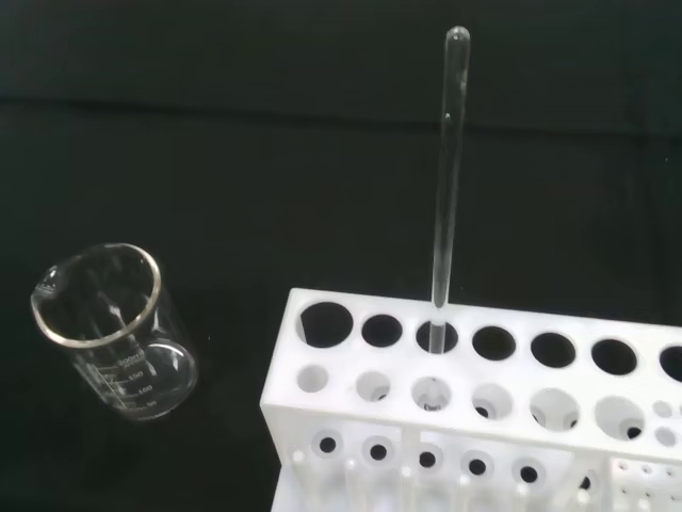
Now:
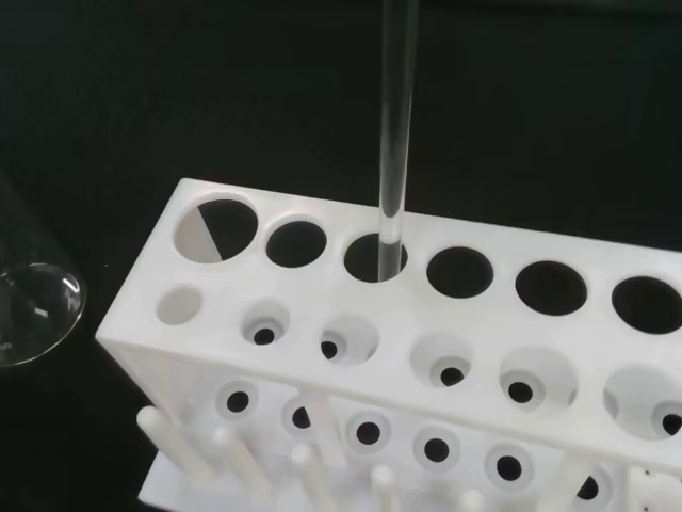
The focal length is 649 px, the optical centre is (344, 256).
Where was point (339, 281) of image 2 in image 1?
[416, 354]
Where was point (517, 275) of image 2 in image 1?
[531, 343]
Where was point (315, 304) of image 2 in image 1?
[404, 371]
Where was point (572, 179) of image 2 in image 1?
[544, 261]
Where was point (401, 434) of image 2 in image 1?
[451, 458]
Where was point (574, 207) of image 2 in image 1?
[548, 282]
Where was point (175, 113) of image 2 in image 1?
[234, 224]
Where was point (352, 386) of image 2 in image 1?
[439, 423]
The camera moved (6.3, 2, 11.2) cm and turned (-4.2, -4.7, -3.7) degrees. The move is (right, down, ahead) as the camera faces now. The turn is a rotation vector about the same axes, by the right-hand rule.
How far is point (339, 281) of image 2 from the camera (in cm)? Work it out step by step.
Same point in image 1: (416, 354)
Lens distortion: small
Corrected for the turn = (416, 354) rotated by (4.2, 4.7, 3.7) degrees = (465, 313)
Disparity in x = 465 - 339 = 126 px
Pixels from centre = 465 - 344 = 121 px
Depth = (focal length × move right - pixels from centre × move ahead) / disparity = (649 × 6.3 - 121 × 11.2) / 126 = (4088.7 - 1355.2) / 126 = 2733.5 / 126 = 21.7 cm
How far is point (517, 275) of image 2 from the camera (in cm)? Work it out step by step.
Same point in image 1: (531, 343)
Lens distortion: small
Corrected for the turn = (531, 343) rotated by (4.2, 4.7, 3.7) degrees = (584, 310)
Disparity in x = 584 - 517 = 67 px
Pixels from centre = 584 - 344 = 240 px
Depth = (focal length × move right - pixels from centre × move ahead) / disparity = (649 × 6.3 - 240 × 11.2) / 67 = (4088.7 - 2688) / 67 = 1400.7 / 67 = 20.9 cm
